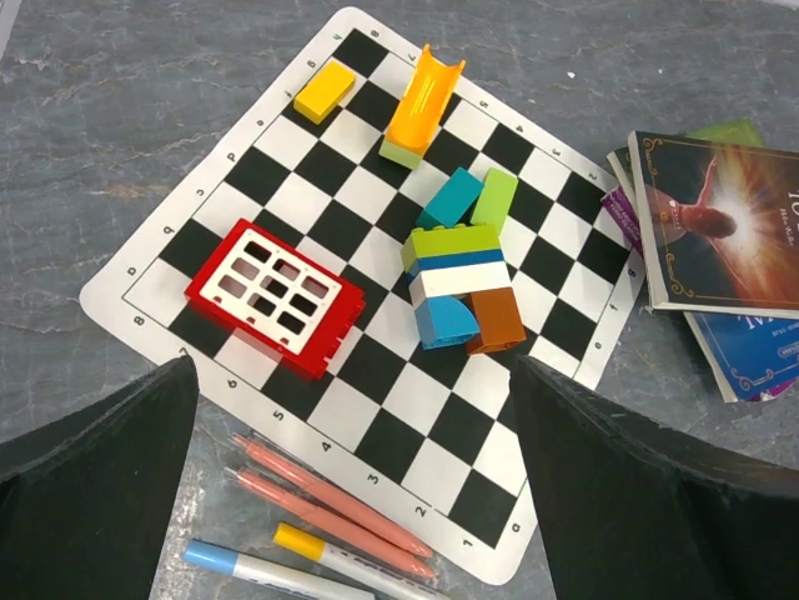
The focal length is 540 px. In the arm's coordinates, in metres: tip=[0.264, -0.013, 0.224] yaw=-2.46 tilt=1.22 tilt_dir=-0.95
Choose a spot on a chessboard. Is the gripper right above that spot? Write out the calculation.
Chessboard: pixel (397, 425)
Going straight down, the gripper lands at: (301, 439)
Error right in the picture ~ 0.064 m
Error up in the picture ~ 0.010 m
Picture right, in the arm's axes = (cos(yaw), sin(yaw)) = (cos(-2.46), sin(-2.46)) = (-0.777, -0.630)
Picture up, in the arm's axes = (-sin(yaw), cos(yaw)) = (0.630, -0.777)
Move = error right * picture right + error up * picture up = 0.064 * (-0.777, -0.630) + 0.010 * (0.630, -0.777) = (-0.043, -0.048) m
Target = tip + move = (0.264, -0.013) + (-0.043, -0.048) = (0.221, -0.061) m
Length of the move = sqrt((-0.043)**2 + (-0.048)**2) = 0.064 m
Lined up (within 0.02 m)? 0.064 >= 0.02, so no
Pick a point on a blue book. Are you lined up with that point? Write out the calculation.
Blue book: pixel (762, 349)
Going straight down, the gripper lands at: (301, 439)
Error right in the picture ~ 0.335 m
Error up in the picture ~ 0.065 m
Picture right, in the arm's axes = (cos(yaw), sin(yaw)) = (cos(-2.46), sin(-2.46)) = (-0.777, -0.630)
Picture up, in the arm's axes = (-sin(yaw), cos(yaw)) = (0.630, -0.777)
Move = error right * picture right + error up * picture up = 0.335 * (-0.777, -0.630) + 0.065 * (0.630, -0.777) = (-0.219, -0.262) m
Target = tip + move = (0.264, -0.013) + (-0.219, -0.262) = (0.045, -0.275) m
Length of the move = sqrt((-0.219)**2 + (-0.262)**2) = 0.341 m
Lined up (within 0.02 m)? 0.341 >= 0.02, so no
